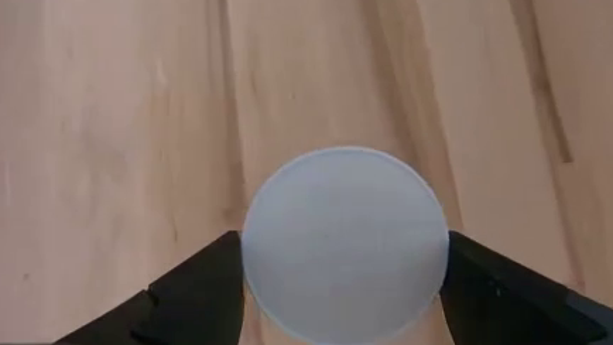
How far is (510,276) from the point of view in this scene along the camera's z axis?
0.263 ft

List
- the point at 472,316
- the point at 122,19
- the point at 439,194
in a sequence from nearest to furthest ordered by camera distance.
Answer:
1. the point at 472,316
2. the point at 439,194
3. the point at 122,19

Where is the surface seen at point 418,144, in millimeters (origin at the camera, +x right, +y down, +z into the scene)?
(51, -13, 208)

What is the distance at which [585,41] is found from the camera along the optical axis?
0.214 m

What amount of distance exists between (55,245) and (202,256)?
0.152 m

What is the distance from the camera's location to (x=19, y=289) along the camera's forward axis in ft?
0.670

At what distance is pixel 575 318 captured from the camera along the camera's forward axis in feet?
0.212

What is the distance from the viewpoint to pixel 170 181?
211 mm

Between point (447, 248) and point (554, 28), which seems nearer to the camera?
point (447, 248)

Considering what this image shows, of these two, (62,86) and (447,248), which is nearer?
(447,248)

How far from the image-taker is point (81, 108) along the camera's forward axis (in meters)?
0.220

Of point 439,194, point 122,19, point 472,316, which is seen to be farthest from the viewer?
point 122,19

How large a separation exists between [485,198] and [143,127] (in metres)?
0.160

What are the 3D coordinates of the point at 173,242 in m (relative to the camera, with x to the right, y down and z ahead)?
(-0.060, 0.031, 0.205)

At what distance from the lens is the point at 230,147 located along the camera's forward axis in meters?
0.212

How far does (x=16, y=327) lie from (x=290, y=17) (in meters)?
0.189

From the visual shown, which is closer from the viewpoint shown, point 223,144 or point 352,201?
point 352,201

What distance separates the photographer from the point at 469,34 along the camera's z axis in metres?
0.217

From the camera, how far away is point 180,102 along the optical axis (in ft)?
0.715

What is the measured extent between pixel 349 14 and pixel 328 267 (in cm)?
15.7

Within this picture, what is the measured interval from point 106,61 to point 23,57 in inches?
1.72

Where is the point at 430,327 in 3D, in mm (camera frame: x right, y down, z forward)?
(52, 65, 193)

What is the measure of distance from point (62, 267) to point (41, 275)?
1.0 cm
